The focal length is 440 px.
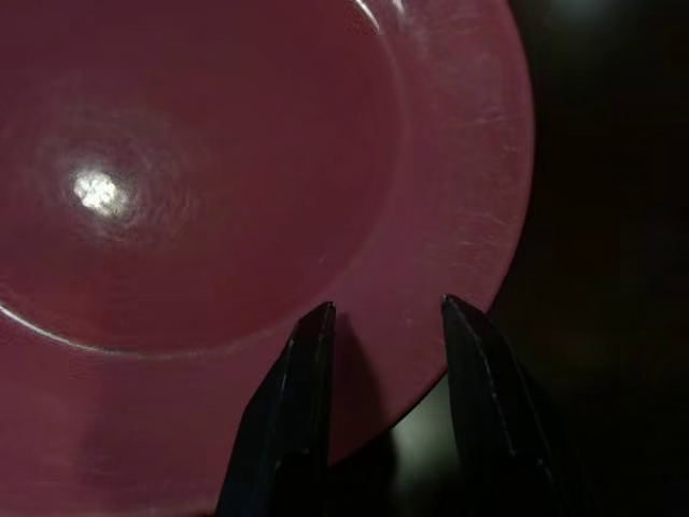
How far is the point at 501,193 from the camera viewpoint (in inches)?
4.65

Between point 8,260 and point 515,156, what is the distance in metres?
0.14

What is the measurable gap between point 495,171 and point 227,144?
0.07m

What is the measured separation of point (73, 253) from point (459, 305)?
101mm

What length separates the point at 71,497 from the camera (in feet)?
0.30

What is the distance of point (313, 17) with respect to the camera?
5.19 inches

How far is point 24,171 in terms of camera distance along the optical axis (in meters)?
0.12

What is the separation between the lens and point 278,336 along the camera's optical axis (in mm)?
122

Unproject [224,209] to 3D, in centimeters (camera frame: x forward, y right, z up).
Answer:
(12.1, -3.4, 1.3)

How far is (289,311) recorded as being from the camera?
12.4 centimetres

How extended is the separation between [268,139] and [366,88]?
0.112ft

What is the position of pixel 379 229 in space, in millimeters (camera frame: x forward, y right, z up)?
(127, 9, 8)

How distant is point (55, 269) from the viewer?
0.383 ft

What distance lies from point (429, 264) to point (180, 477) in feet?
0.26

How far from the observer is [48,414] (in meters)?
0.10

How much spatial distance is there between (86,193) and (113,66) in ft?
0.12

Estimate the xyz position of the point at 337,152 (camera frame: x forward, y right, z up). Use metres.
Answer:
(0.129, -0.003, 0.031)

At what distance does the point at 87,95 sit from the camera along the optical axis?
12.1 cm
